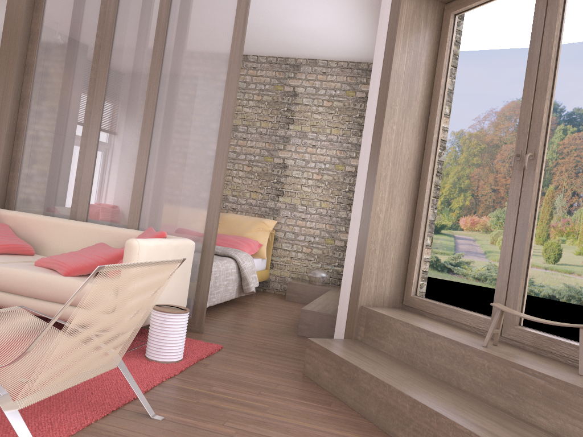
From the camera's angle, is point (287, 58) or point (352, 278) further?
point (287, 58)

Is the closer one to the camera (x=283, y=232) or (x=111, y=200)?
(x=111, y=200)

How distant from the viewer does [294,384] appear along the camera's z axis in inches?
123

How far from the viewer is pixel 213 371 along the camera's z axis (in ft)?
10.3

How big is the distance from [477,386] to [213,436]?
4.44ft

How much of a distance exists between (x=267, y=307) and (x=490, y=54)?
3.55m

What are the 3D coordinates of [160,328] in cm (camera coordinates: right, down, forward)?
(-81, 68, 314)

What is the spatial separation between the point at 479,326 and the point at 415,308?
1.98ft

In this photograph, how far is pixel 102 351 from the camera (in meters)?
2.20

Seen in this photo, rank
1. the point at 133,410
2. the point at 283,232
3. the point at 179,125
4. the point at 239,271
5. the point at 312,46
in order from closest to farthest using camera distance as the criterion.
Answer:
the point at 133,410, the point at 179,125, the point at 239,271, the point at 312,46, the point at 283,232

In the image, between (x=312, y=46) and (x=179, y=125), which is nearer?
(x=179, y=125)

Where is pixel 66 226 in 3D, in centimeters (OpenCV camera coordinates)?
(-184, 6, 413)

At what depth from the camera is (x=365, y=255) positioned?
3557mm

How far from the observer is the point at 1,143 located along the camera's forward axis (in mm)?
4585

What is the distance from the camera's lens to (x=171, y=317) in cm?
314

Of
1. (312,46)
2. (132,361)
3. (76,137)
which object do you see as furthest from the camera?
(312,46)

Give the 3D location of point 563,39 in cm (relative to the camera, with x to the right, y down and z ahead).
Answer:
(152, -100, 283)

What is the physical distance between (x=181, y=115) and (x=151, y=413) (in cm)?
258

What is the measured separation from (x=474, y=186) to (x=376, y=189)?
0.66m

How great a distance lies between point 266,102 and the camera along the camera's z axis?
7020 mm

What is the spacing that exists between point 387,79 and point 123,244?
7.81ft

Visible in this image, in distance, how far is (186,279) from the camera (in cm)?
387

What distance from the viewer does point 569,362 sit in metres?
2.57
